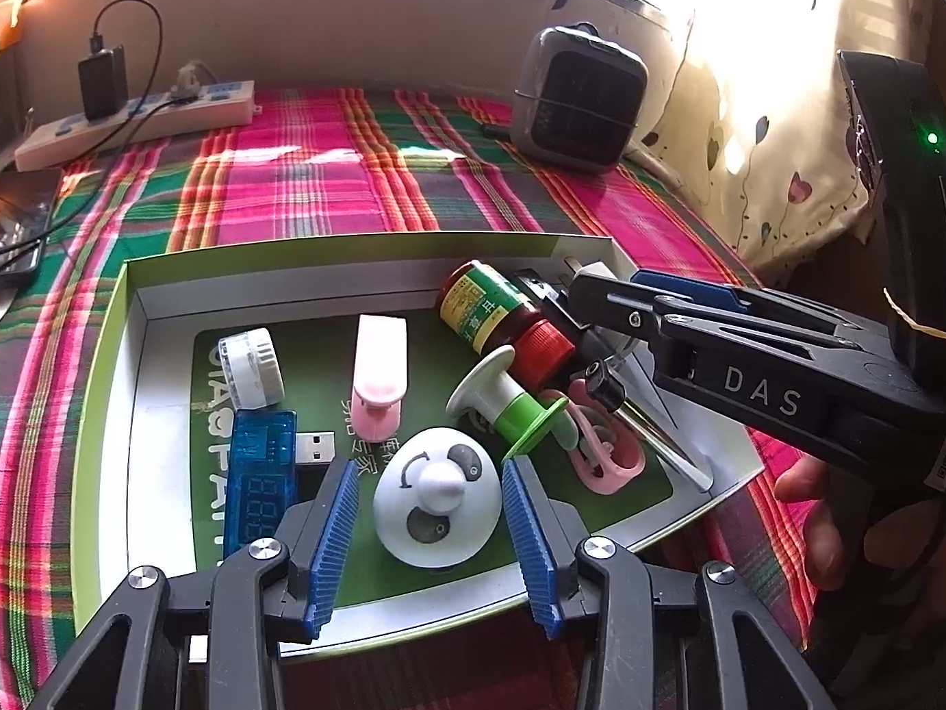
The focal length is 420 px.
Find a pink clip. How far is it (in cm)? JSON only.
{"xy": [381, 380], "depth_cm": 13.5}
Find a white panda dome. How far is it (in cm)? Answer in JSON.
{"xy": [439, 496], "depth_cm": 10.8}
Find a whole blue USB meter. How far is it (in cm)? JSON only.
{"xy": [261, 476], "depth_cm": 11.6}
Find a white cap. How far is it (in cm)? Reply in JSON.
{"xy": [251, 366], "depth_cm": 12.8}
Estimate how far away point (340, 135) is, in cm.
31.2
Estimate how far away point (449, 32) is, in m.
0.392
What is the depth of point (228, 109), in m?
0.289
